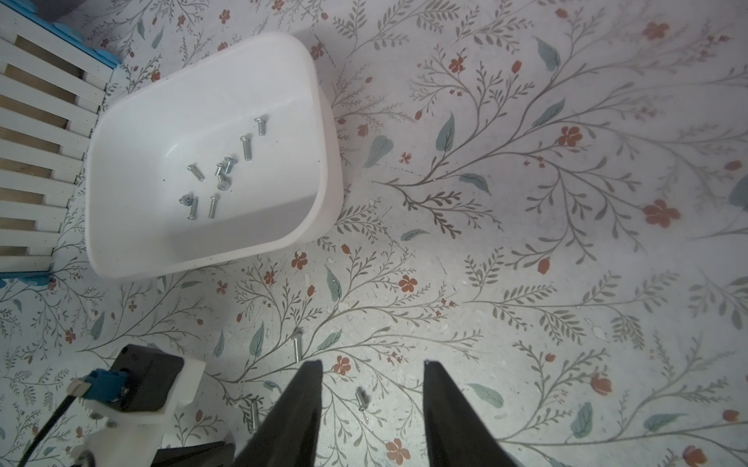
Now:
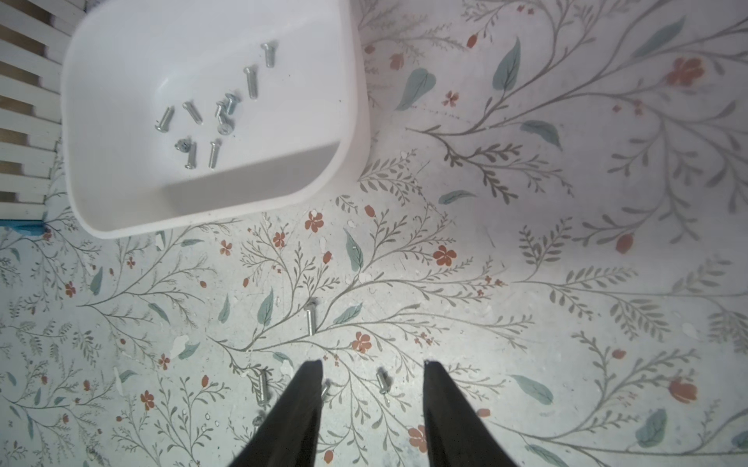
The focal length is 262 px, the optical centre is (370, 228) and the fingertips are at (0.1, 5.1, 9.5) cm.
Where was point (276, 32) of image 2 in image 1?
[267, 109]
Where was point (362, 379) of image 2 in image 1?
[344, 400]
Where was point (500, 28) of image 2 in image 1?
[438, 105]
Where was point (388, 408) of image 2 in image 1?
[367, 425]
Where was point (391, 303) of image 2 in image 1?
[366, 328]
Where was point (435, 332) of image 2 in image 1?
[404, 351]
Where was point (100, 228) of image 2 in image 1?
[112, 273]
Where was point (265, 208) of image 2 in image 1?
[258, 251]
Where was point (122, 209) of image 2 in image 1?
[131, 257]
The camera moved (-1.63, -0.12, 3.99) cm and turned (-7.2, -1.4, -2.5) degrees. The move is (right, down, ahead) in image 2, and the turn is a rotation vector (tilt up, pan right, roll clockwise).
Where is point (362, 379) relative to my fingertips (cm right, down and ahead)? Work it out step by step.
Match in image 1: (344, 400)
Lens distortion: small, but non-square pixels can throw off triangulation
Depth by eye ≈ 20.2 cm
Right of the camera ≈ -0.6 cm
Down from the camera ≈ 10.9 cm
Offset = (right, down, depth) - fingertips = (-0.6, 10.9, 20.2) - (0.1, 5.1, 9.5) = (-0.7, 5.8, 10.7) cm
Would closing now pinch that exact spot? no
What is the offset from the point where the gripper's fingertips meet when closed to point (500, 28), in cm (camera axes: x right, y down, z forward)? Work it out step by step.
Match in image 1: (438, 105)
Lens distortion: small
Without the rotation = (438, 105) rotated by (7.2, 1.4, 2.5) degrees = (456, 65)
Parallax in x = 456 - 500 = -44 px
Pixels from centre = 456 - 370 = 86 px
Depth = (focal length * move right - pixels from centre * move ahead) / parallax = (262 * (-1.63) - 86 * 3.99) / (-44) = (-427.06 - 343.14) / (-44) = -770.2 / (-44) = 17.5 cm
Right of the camera ≈ 8.7 cm
Down from the camera ≈ -12.5 cm
Offset = (right, down, depth) - fingertips = (8.7, -12.5, 17.5) - (0.1, 5.1, 9.5) = (8.6, -17.6, 8.0) cm
Would closing now pinch that exact spot? no
